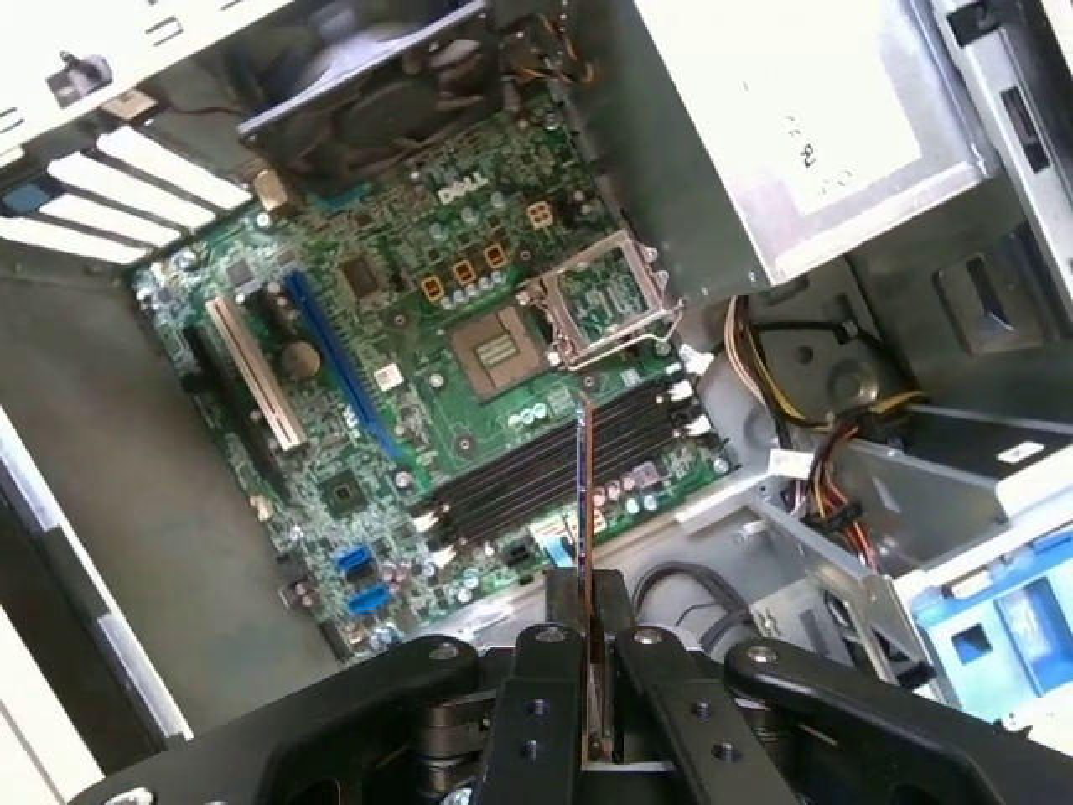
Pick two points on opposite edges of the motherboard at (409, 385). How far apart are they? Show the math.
Physical size ≈ 24.8 cm
Edge pixels: (236, 471), (656, 265)
Size in pixels = √((656 - 236)² + (471 - 265)²) = 468 px
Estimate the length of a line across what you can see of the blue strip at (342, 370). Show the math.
Physical size ≈ 10.6 cm
Edge pixels: (291, 274), (386, 454)
Size in pixels = √((386 - 291)² + (454 - 274)²) = 204 px
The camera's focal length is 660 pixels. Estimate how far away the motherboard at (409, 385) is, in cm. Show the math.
Distance from the camera = focal length × physical size / size in pixels = 660 × 24.8 / 468 = 35.0 cm
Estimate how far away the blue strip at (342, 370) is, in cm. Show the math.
Distance from the camera = focal length × physical size / size in pixels = 660 × 10.6 / 204 = 34.3 cm
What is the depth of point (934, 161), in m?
0.21
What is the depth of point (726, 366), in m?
0.37
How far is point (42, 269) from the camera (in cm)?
29.2
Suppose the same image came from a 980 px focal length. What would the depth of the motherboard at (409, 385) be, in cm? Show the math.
Distance from the camera = focal length × physical size / size in pixels = 980 × 24.8 / 468 = 51.9 cm
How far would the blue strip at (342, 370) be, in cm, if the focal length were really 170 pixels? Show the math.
Distance from the camera = focal length × physical size / size in pixels = 170 × 10.6 / 204 = 8.8 cm
